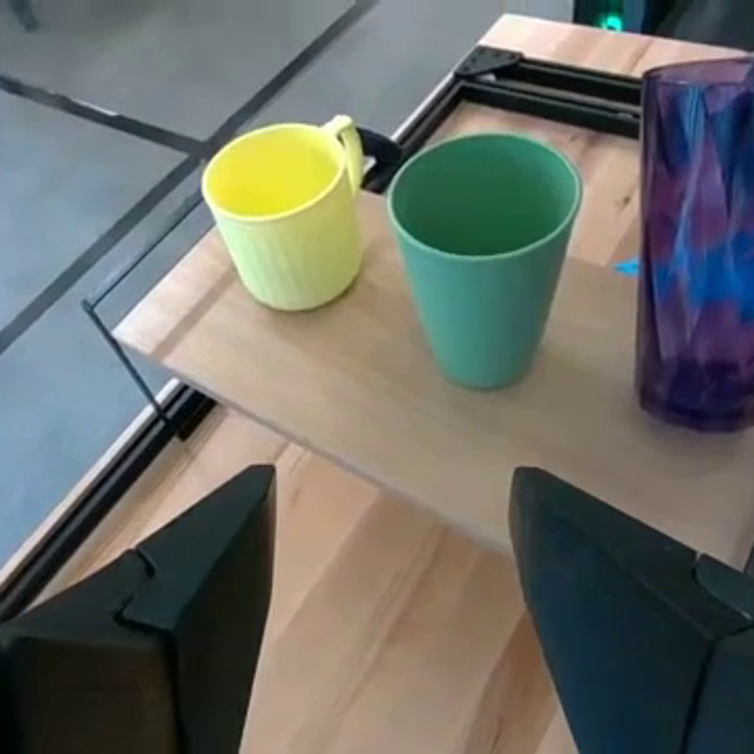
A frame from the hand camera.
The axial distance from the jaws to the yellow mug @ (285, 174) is fourteen inches.
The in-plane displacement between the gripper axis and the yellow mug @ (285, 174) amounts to two inches to the left and one inch up.
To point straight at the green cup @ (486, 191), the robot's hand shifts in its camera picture up.
